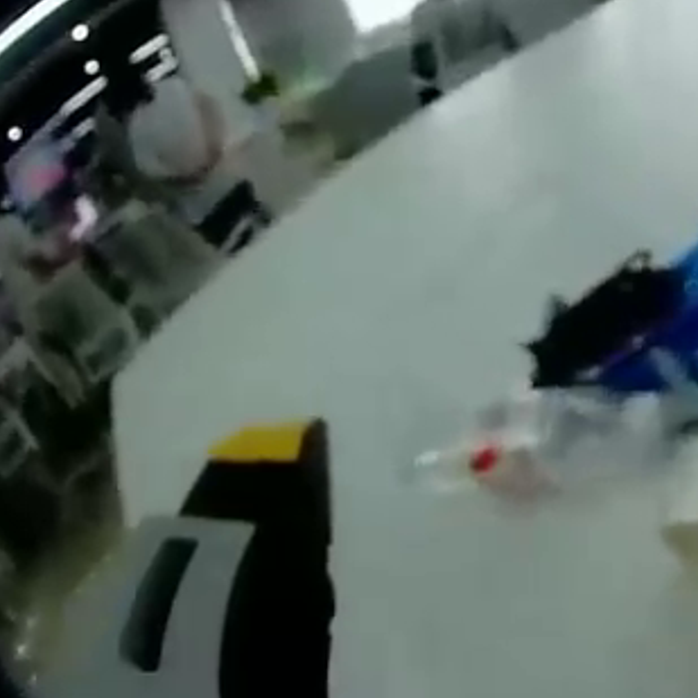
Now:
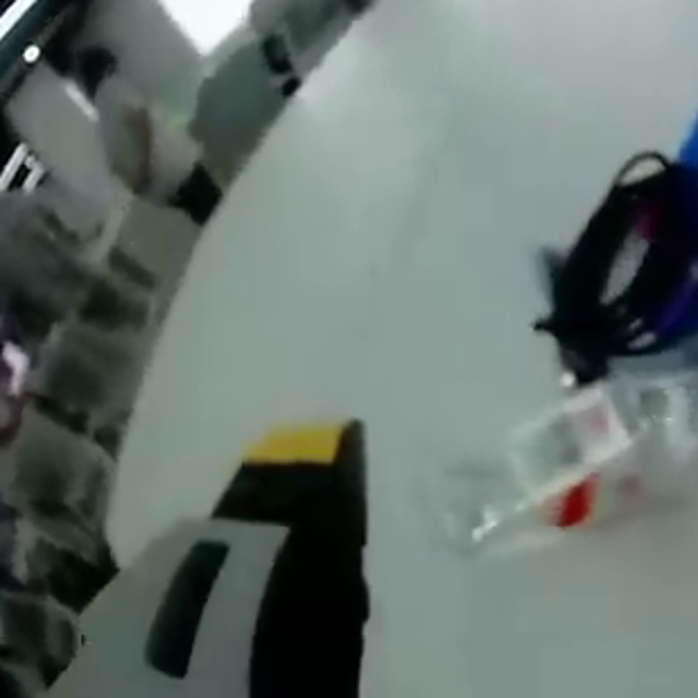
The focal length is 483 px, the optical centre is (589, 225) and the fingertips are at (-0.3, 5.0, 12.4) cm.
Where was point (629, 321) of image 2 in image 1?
[580, 359]
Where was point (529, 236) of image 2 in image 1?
[554, 283]
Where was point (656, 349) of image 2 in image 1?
[592, 384]
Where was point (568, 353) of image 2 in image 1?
[532, 365]
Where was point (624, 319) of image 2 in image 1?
[577, 356]
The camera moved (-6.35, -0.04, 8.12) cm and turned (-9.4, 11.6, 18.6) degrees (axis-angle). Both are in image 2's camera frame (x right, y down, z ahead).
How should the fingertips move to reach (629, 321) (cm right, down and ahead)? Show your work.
Same point in image 1: (580, 359)
Lens distortion: small
With the camera's turn undone = (580, 359) rotated by (9.4, -11.6, -18.6) degrees = (514, 291)
Disparity in x = 514 - 629 = -115 px
Pixels from centre = 514 - 589 = -75 px
Depth = (focal length * move right - pixels from centre * move ahead) / disparity = (483 * (-6.35) - (-75) * 8.12) / (-115) = (-3067.05 - (-609)) / (-115) = -2458.05 / (-115) = 21.4 cm
Right of the camera = (x - centre x) * depth / focal length = (629 - 589) * 21.4 / 483 = 1.8 cm
Down from the camera = (y - centre y) * depth / focal length = (321 - 225) * 21.4 / 483 = 4.3 cm
Offset = (right, down, depth) - fingertips = (1.8, 4.3, 21.4) - (-0.3, 5.0, 12.4) = (2.1, -0.7, 9.0) cm
Between the fingers? no
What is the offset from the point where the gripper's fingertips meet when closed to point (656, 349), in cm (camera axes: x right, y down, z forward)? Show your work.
Same point in image 1: (592, 384)
Lens distortion: small
With the camera's turn undone = (592, 384) rotated by (9.4, -11.6, -18.6) degrees = (533, 309)
Disparity in x = 533 - 656 = -123 px
Pixels from centre = 533 - 589 = -56 px
Depth = (focal length * move right - pixels from centre * move ahead) / disparity = (483 * (-6.35) - (-56) * 8.12) / (-123) = (-3067.05 - (-454.72)) / (-123) = -2612.33 / (-123) = 21.2 cm
Right of the camera = (x - centre x) * depth / focal length = (656 - 589) * 21.2 / 483 = 2.9 cm
Down from the camera = (y - centre y) * depth / focal length = (349 - 225) * 21.2 / 483 = 5.4 cm
Offset = (right, down, depth) - fingertips = (2.9, 5.4, 21.2) - (-0.3, 5.0, 12.4) = (3.2, 0.4, 8.8) cm
Between the fingers? no
